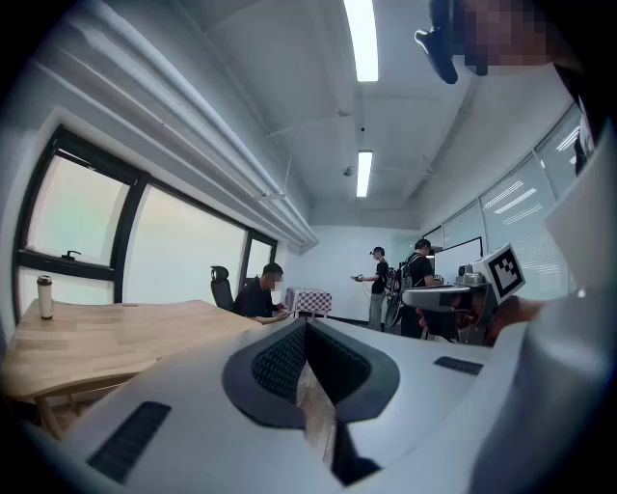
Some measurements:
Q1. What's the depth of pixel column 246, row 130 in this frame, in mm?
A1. 1392 mm

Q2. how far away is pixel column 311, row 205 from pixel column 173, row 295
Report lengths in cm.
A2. 372.4 cm

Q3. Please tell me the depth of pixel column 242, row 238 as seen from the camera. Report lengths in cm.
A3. 221.1 cm

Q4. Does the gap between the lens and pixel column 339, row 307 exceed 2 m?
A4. yep

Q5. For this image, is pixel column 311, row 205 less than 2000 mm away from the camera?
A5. nope

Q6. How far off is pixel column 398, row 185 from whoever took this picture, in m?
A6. 2.916 m

